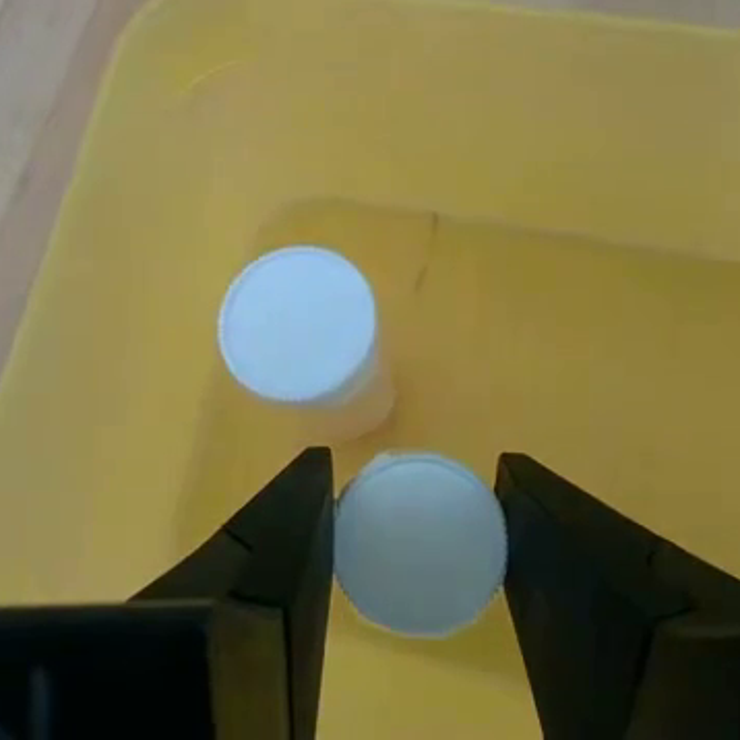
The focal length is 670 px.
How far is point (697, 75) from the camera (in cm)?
11.3
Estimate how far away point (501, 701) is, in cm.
15.1
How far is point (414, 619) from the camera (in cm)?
9.7
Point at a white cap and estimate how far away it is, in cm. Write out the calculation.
Position in the image: (420, 519)
Opposite edges: (420, 453), (420, 635)
Apparent span = 635 − 453 = 182 px
Physical span ≈ 2.6 cm
Depth = focal length × physical span ÷ apparent span = 670 × 2.6 ÷ 182 = 9.6 cm
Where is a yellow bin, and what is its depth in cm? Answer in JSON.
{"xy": [672, 220], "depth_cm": 15.7}
